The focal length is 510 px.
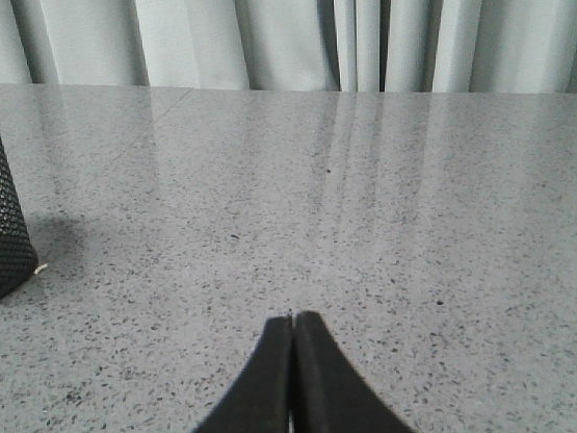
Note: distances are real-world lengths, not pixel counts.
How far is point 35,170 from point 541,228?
0.368 meters

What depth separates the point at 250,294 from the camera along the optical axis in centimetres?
25.8

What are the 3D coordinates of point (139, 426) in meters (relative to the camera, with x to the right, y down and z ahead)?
(-0.054, 0.077, 0.189)

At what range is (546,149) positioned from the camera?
1.425 feet

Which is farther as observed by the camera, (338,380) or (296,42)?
(296,42)

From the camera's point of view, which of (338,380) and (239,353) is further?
(239,353)

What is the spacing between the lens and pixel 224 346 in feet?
0.739

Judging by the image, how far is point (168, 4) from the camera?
60.7cm

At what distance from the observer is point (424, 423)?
0.616 ft

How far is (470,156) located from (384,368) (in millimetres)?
263

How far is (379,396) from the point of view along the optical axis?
0.654 ft

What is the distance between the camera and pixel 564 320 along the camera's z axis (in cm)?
23.7

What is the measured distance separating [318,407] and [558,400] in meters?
0.161

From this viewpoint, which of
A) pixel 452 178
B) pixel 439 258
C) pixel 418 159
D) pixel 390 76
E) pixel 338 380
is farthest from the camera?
pixel 390 76

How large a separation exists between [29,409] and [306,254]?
0.152 meters

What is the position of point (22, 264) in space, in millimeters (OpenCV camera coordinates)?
(-139, 25, 270)

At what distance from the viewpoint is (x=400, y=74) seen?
2.042ft

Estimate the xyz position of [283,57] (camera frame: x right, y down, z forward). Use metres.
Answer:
(-0.007, -0.207, 0.666)

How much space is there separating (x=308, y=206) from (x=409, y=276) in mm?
98

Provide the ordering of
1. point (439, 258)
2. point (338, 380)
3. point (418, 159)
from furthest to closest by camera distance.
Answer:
1. point (418, 159)
2. point (439, 258)
3. point (338, 380)

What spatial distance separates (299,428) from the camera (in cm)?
8.8

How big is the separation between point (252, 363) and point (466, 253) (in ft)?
0.743

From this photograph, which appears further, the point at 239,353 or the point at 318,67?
the point at 318,67
